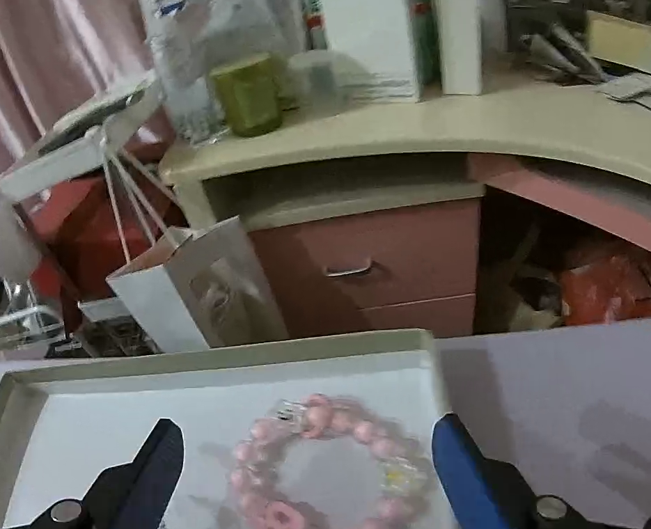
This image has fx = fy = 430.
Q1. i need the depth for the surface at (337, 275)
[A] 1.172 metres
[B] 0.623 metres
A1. [B]

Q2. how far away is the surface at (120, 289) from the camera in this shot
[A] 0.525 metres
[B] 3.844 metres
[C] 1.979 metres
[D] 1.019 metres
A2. [A]

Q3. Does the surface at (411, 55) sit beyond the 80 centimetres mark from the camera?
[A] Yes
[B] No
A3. [B]

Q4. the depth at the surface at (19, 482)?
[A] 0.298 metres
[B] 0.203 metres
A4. [B]

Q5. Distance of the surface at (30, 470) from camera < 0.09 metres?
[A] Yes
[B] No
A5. [B]

